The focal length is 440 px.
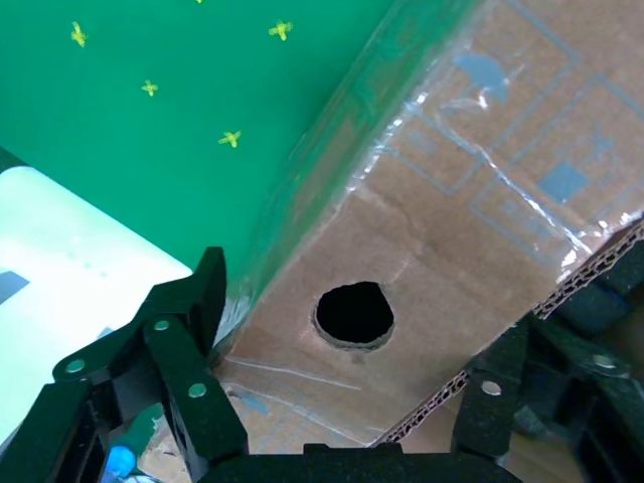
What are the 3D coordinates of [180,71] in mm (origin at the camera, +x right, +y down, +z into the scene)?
(-102, -122, 310)

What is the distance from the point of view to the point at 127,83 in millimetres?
318

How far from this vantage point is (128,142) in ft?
1.12

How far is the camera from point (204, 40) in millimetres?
299

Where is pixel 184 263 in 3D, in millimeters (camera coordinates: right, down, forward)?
(-125, 20, 391)

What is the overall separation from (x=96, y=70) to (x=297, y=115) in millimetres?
153

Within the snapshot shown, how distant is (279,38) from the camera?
293 mm

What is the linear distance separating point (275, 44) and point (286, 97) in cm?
3.5

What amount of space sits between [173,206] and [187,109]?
85 millimetres

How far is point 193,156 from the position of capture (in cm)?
34.1

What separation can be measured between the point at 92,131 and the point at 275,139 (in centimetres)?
14.9

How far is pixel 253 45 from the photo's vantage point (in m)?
0.30

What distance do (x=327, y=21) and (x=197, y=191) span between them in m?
0.16

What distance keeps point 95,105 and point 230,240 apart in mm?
149

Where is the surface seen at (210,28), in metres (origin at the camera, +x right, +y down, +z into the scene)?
(-0.076, -0.144, 0.295)

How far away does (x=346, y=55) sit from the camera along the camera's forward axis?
0.961 feet

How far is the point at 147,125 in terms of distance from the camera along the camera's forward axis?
1.091ft

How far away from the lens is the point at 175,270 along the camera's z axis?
39.2 cm
